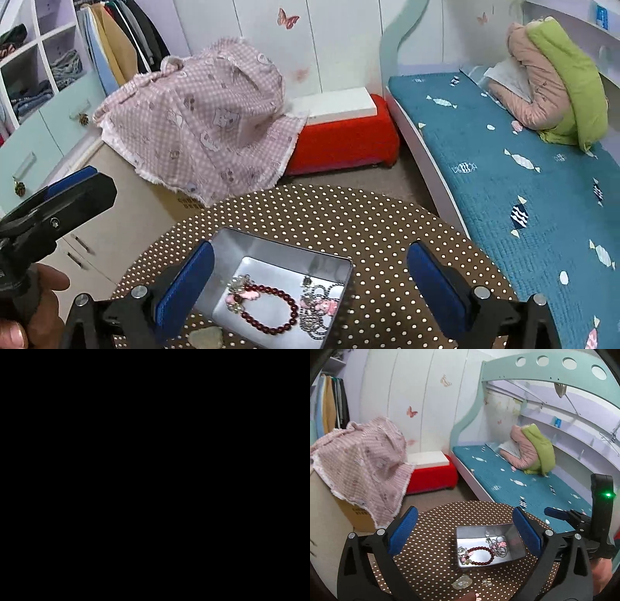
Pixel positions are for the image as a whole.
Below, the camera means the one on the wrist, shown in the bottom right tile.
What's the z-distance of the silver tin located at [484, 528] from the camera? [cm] 24.7cm
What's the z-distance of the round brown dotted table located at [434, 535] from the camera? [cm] 26.9cm
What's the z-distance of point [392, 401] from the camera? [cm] 89.0cm
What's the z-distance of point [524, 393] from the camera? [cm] 143.2cm
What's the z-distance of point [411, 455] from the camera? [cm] 127.1cm
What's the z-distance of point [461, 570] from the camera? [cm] 18.2cm
